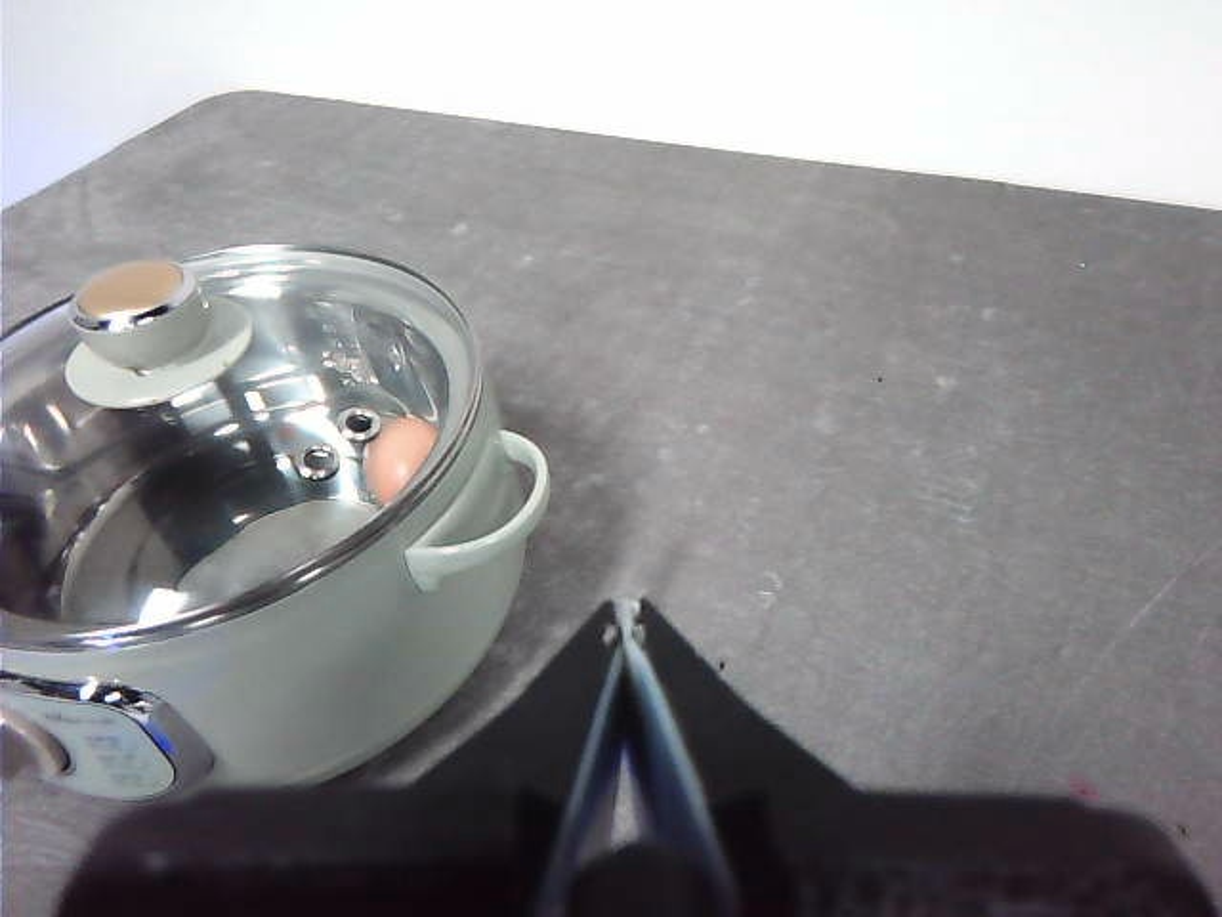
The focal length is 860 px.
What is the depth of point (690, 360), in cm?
57.9
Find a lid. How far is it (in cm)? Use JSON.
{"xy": [231, 421], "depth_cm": 42.7}
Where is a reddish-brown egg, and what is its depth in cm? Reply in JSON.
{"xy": [398, 461], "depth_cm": 41.5}
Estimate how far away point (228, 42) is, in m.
0.941
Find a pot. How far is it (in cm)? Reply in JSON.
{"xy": [287, 650], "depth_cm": 30.1}
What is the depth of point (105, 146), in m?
0.925
